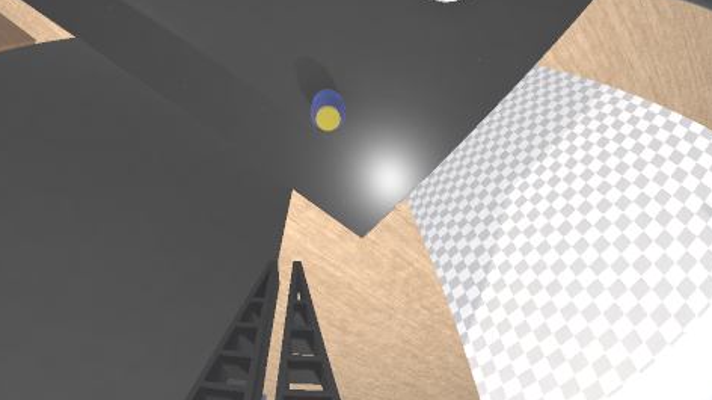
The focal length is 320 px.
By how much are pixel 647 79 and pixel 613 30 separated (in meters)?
0.459

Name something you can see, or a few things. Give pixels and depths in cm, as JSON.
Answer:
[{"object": "bottle", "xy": [328, 110], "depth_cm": 38.7}]

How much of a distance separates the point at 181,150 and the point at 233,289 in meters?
0.561

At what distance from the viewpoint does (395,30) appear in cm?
43.3

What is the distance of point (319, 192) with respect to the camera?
0.550 m

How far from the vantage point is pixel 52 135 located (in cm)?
57.2

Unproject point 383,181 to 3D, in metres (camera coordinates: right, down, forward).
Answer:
(0.048, -0.031, 0.550)

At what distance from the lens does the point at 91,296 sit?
436mm

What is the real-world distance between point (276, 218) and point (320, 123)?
79.8 centimetres

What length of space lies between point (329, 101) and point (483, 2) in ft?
0.987

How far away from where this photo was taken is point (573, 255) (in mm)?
528

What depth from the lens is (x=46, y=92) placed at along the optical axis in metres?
0.627

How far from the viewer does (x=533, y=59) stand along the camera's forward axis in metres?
0.460

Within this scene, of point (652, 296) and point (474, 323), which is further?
point (474, 323)

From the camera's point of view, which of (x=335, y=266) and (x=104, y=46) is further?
(x=335, y=266)

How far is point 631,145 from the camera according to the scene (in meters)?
0.522

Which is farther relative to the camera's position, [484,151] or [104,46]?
[484,151]

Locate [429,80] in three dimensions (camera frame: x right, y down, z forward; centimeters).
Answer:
(11.7, -18.6, 47.3)
